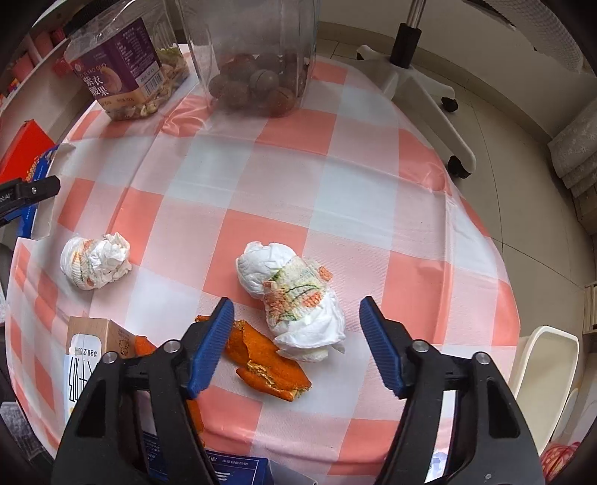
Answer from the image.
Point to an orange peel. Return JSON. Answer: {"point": [267, 363]}
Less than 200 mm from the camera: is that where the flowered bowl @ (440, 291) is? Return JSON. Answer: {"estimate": null}
